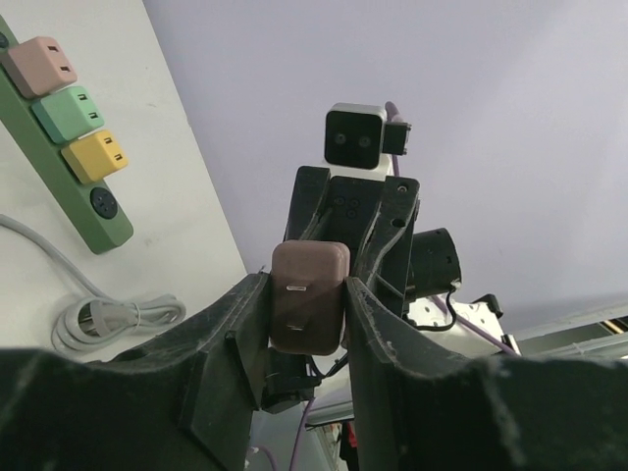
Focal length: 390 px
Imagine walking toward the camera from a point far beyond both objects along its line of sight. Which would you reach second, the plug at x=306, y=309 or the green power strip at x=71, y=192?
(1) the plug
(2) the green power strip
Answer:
(1) the plug
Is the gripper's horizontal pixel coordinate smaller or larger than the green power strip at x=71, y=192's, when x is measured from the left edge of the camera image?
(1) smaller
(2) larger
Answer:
(2) larger
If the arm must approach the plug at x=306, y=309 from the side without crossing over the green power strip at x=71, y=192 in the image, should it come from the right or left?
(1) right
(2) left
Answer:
(1) right
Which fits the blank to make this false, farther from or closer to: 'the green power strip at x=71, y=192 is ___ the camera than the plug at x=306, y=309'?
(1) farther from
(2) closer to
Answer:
(2) closer to
